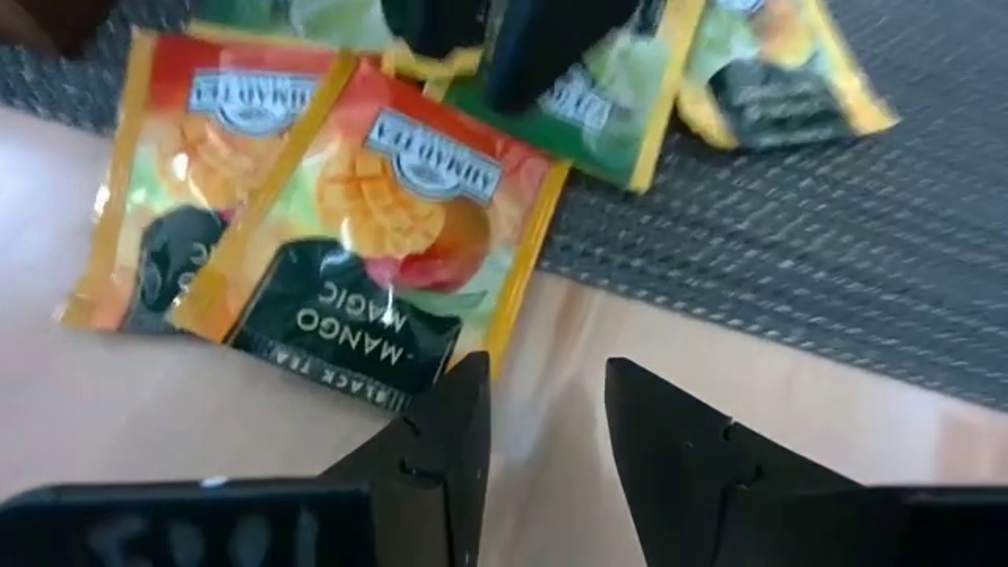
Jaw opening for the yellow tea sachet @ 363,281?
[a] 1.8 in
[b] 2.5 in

[b]

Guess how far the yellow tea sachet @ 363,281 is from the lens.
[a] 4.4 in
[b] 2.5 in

[a]

